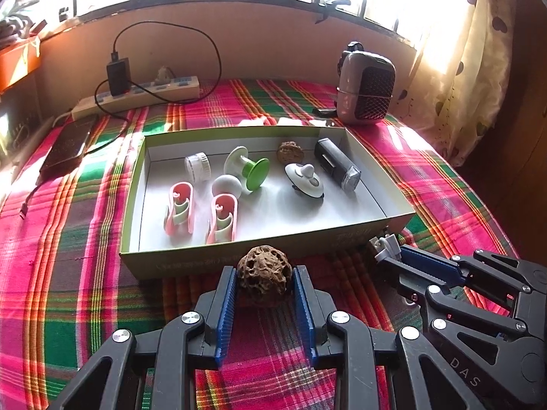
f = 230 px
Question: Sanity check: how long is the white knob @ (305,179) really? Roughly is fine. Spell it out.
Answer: four centimetres

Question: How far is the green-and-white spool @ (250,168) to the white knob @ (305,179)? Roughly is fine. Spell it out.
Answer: five centimetres

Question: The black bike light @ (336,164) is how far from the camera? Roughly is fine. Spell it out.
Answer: twenty-four centimetres

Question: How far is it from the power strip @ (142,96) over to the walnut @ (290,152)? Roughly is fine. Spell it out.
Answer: thirty centimetres

